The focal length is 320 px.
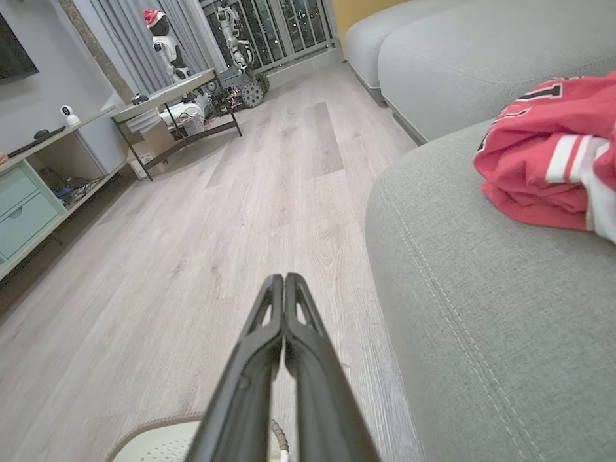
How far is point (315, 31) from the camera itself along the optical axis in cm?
353.5

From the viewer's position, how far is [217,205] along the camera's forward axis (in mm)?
1489

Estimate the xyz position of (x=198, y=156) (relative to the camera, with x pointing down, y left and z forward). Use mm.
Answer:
(-535, 790, 2329)

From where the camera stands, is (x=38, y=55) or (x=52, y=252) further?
(x=38, y=55)

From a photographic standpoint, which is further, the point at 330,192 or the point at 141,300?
the point at 330,192

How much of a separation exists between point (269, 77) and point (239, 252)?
3065mm

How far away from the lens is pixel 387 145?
4.627ft

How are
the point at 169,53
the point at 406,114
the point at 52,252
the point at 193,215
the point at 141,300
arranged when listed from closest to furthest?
1. the point at 141,300
2. the point at 406,114
3. the point at 193,215
4. the point at 52,252
5. the point at 169,53

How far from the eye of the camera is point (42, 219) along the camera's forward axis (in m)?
1.530

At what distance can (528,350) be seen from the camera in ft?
0.742

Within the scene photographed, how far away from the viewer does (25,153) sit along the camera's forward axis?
59.98 inches

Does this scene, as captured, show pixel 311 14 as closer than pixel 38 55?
No

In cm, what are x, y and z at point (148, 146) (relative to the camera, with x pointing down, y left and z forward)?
(-58.4, 110.7, 221.2)

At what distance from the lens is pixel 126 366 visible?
2.731ft

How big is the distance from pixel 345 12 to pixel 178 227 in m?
2.158

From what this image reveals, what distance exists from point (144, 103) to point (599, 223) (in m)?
2.364

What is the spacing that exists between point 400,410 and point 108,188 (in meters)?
2.672

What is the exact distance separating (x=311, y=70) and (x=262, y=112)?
1.185 metres

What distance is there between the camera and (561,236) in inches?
10.64

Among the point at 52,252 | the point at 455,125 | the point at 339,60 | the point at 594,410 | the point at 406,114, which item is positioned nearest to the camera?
the point at 594,410

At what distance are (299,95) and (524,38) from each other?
2.191m

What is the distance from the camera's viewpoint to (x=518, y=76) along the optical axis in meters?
0.632

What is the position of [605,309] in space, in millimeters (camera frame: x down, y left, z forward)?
(50, -191, 221)
